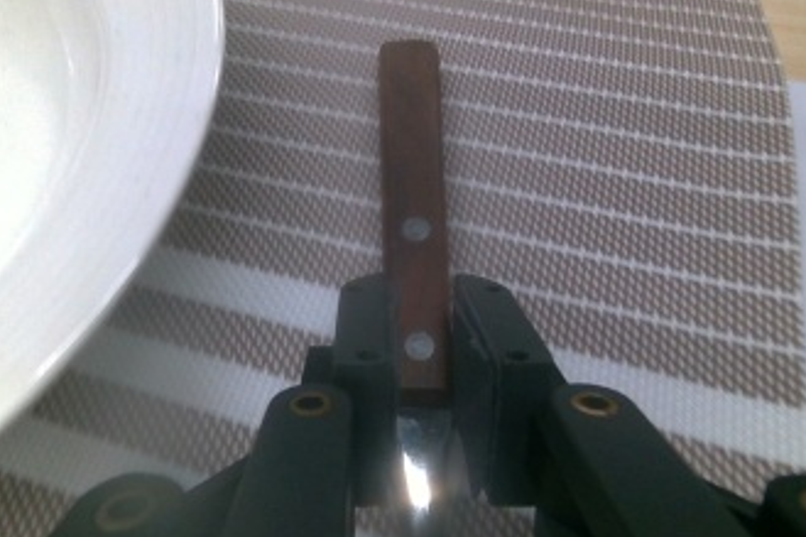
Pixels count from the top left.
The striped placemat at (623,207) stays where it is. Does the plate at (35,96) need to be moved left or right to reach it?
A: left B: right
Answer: B: right
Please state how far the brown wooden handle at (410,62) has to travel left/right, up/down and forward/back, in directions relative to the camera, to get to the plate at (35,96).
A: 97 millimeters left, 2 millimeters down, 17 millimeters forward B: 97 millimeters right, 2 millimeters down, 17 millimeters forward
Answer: A: 97 millimeters left, 2 millimeters down, 17 millimeters forward
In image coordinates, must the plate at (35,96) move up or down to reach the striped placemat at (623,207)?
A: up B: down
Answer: B: down
